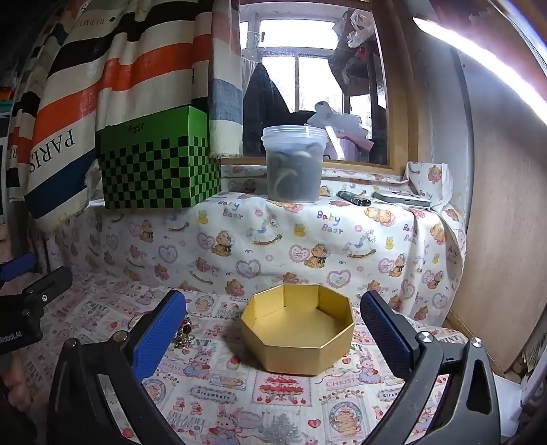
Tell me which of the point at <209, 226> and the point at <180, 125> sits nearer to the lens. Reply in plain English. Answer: Checking the point at <209, 226> against the point at <180, 125>, the one with less depth is the point at <180, 125>.
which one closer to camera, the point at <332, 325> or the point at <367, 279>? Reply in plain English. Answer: Of the point at <332, 325> and the point at <367, 279>, nearest the camera position is the point at <332, 325>.
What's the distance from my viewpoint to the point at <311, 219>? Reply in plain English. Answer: Looking through the camera, the point at <311, 219> is about 26.2 centimeters away.
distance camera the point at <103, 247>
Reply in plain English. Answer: The point at <103, 247> sits 30.7 centimeters from the camera.
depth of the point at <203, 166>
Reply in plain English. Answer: Judging by eye, the point at <203, 166> is 28.2 centimeters from the camera.
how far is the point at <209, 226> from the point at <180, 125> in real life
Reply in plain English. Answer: The actual distance between the point at <180, 125> and the point at <209, 226> is close to 14.0 centimeters.
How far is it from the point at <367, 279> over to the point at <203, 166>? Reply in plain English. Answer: The distance from the point at <367, 279> to the point at <203, 166> is 29.1 centimeters.
